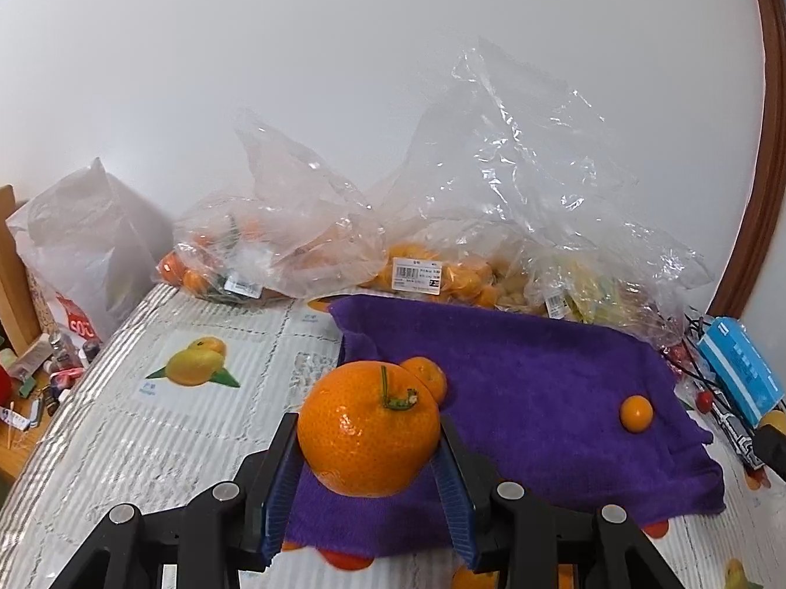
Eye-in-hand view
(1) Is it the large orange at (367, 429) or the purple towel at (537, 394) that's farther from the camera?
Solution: the purple towel
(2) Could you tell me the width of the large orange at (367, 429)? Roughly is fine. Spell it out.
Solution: forty-one millimetres
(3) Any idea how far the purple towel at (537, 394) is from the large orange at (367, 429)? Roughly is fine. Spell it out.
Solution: two hundred fifty-eight millimetres
